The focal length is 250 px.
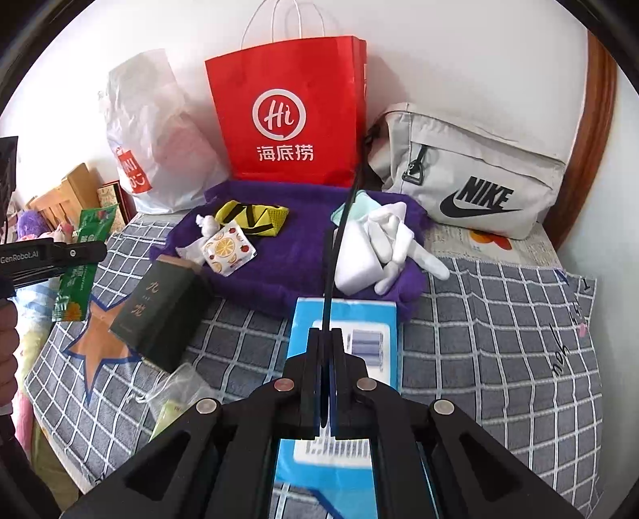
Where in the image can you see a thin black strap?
(333, 256)

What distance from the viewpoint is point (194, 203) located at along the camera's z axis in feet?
1.366

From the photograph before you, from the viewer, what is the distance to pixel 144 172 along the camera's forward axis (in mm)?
337

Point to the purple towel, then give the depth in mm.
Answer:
[300, 223], 374 mm

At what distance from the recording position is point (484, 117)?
336mm

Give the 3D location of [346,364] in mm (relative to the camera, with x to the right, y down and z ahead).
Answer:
(10, 41, 90)

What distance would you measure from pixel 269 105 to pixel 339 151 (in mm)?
129

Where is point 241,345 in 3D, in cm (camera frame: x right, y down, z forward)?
(-8.5, 9.3, 24.9)

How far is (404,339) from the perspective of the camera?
0.793ft

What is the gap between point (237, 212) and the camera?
14.69 inches

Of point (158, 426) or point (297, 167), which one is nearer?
point (158, 426)

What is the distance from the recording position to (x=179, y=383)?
215 mm

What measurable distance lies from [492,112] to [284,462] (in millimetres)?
581

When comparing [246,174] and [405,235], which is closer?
[405,235]

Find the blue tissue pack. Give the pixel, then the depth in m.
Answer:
[371,339], 0.186 m

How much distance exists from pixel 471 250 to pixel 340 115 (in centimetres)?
27.7

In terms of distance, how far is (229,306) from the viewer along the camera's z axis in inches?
11.15

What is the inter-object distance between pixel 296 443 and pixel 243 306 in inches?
6.91

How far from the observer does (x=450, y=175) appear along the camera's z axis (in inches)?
12.21

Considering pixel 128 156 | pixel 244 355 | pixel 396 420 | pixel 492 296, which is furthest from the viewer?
pixel 128 156
